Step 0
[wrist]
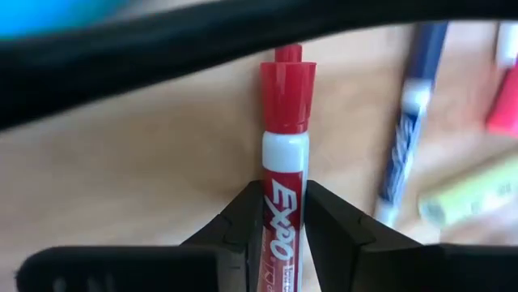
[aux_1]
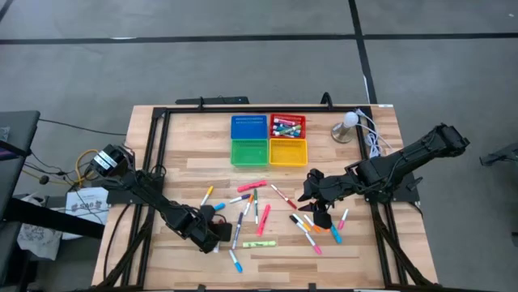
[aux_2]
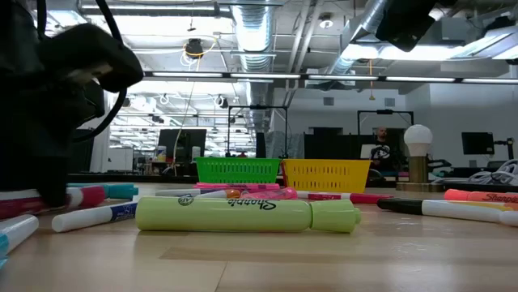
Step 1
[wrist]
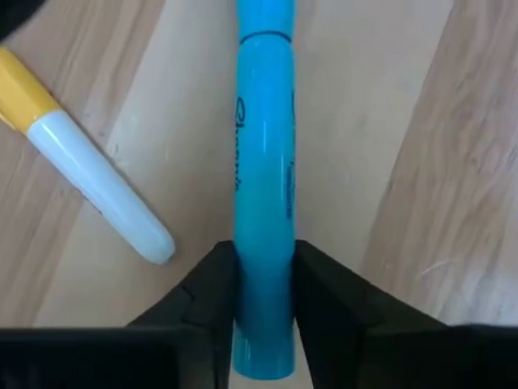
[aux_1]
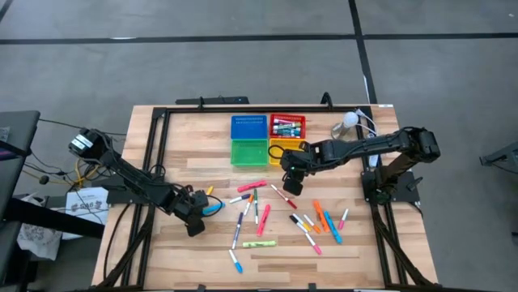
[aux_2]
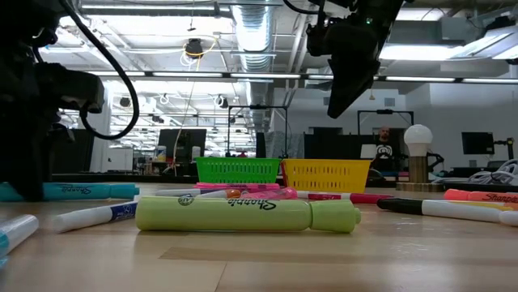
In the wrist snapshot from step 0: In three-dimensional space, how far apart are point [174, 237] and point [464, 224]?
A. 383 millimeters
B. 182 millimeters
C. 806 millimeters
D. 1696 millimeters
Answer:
B.
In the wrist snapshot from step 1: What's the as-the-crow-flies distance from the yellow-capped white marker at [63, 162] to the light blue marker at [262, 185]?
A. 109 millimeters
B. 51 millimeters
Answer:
B.
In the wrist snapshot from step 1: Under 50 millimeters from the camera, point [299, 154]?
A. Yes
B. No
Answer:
B.
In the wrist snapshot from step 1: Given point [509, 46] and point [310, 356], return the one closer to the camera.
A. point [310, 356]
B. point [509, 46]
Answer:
A.
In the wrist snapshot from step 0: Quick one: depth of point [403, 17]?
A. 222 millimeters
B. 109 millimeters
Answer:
B.
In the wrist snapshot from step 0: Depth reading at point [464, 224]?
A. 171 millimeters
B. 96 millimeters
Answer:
A.
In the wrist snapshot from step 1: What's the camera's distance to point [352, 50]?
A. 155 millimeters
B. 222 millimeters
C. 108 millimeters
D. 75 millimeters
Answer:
C.
